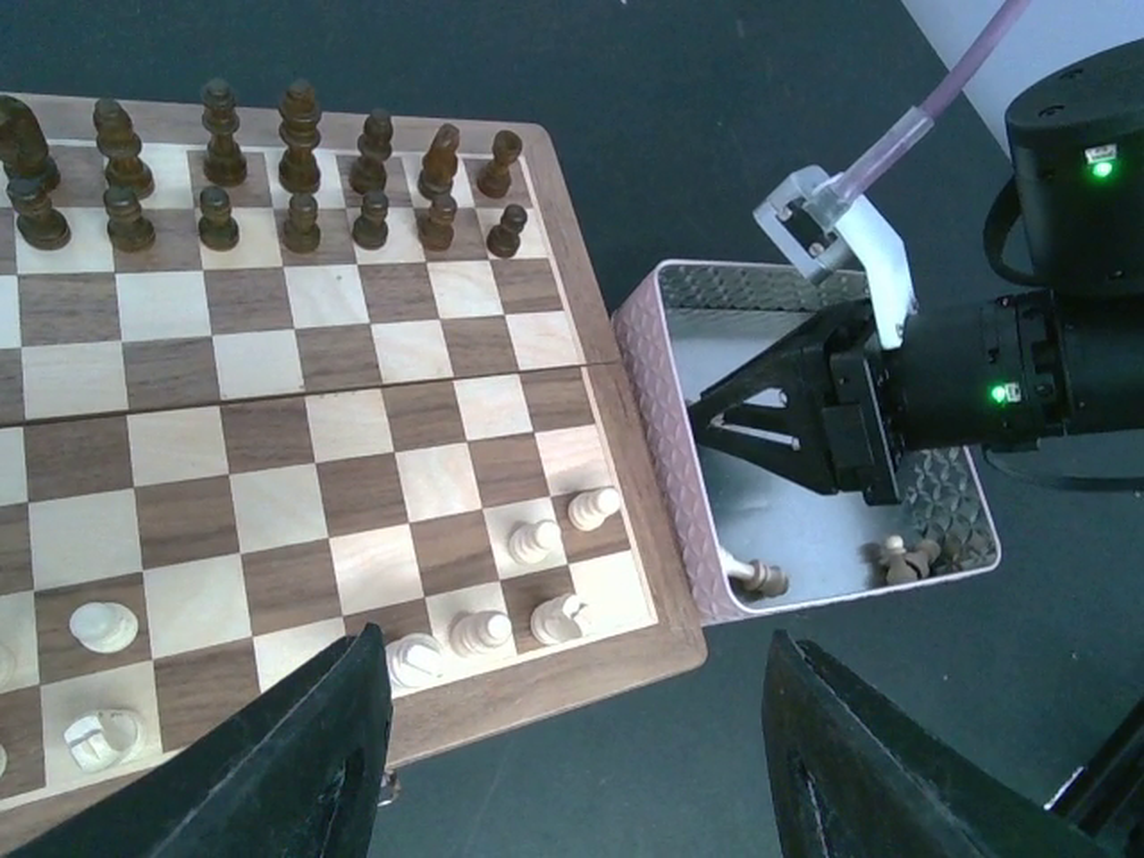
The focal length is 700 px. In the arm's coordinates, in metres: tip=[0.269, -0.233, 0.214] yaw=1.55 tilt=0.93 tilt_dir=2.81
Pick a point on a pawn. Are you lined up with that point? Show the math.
Pawn: at (42, 224)
Where the gripper would land if lowered vertically: (387, 717)
Error right in the picture ≈ -0.145 m
Error up in the picture ≈ 0.162 m
Picture right, in the arm's axes = (cos(yaw), sin(yaw)) = (cos(1.55), sin(1.55)) = (0.021, 1.000)
Picture up, in the arm's axes = (-sin(yaw), cos(yaw)) = (-1.000, 0.021)
Move = error right · picture right + error up · picture up = -0.145 · (0.021, 1.000) + 0.162 · (-1.000, 0.021) = (-0.165, -0.142) m
Goal = tip + move = (0.269, -0.233) + (-0.165, -0.142) = (0.104, -0.375) m
Distance to move = √((-0.165)² + (-0.142)²) = 0.218 m
Lined up (within 0.02 m)? 0.218 ≥ 0.02, so no
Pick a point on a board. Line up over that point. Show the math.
Board: at (276, 451)
Where the gripper would land if lowered vertically: (387, 717)
Error right in the picture ≈ -0.053 m
Error up in the picture ≈ 0.092 m
Picture right, in the arm's axes = (cos(yaw), sin(yaw)) = (cos(1.55), sin(1.55)) = (0.021, 1.000)
Picture up, in the arm's axes = (-sin(yaw), cos(yaw)) = (-1.000, 0.021)
Move = error right · picture right + error up · picture up = -0.053 · (0.021, 1.000) + 0.092 · (-1.000, 0.021) = (-0.093, -0.051) m
Goal = tip + move = (0.269, -0.233) + (-0.093, -0.051) = (0.176, -0.284) m
Distance to move = √((-0.093)² + (-0.051)²) = 0.106 m
Lined up before moving (within 0.02 m)? 0.106 ≥ 0.02, so no
